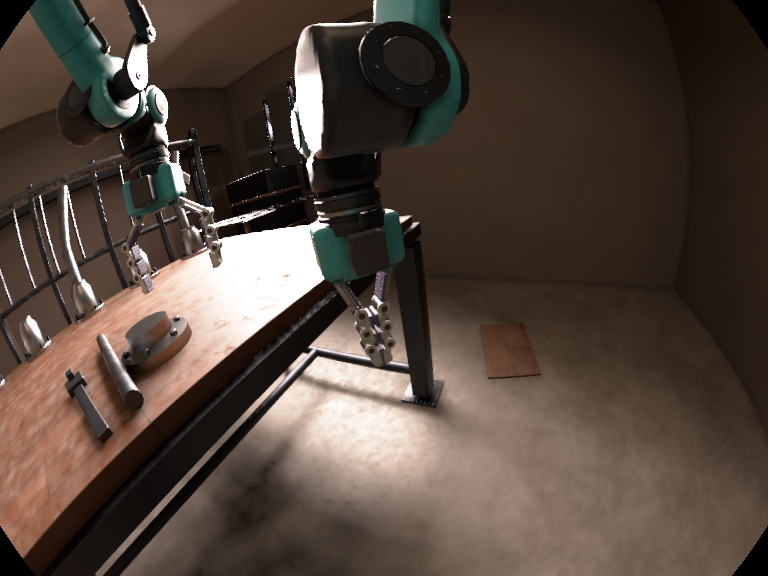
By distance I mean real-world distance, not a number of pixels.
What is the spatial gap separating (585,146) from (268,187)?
2.67 meters

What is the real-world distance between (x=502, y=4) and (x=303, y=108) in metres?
2.54

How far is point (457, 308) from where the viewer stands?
79.51 inches

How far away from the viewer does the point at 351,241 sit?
21.9 centimetres

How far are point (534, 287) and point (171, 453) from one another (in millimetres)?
2436

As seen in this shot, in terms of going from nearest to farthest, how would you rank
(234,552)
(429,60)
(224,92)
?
(429,60) → (234,552) → (224,92)

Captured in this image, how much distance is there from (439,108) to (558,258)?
92.98 inches

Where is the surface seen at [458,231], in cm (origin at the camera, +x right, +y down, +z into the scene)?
(64.4, -48.9, 226.1)

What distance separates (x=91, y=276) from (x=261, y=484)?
7.593ft

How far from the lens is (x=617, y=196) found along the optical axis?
1.52m

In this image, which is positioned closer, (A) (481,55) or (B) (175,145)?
(B) (175,145)

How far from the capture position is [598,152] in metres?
1.45

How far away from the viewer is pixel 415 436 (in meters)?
1.09

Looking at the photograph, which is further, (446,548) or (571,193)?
(571,193)

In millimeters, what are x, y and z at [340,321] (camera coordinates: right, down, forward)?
(-345, 266, 2129)

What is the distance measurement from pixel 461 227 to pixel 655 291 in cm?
197.0

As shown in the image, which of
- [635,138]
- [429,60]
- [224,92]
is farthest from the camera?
[224,92]

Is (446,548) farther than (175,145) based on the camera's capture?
No

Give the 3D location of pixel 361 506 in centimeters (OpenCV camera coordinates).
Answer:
(-8.7, 84.1, 81.0)

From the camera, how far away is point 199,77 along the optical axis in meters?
1.87

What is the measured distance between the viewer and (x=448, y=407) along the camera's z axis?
3.974 feet

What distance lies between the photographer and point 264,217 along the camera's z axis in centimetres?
232.8

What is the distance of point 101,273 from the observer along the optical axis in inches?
58.86
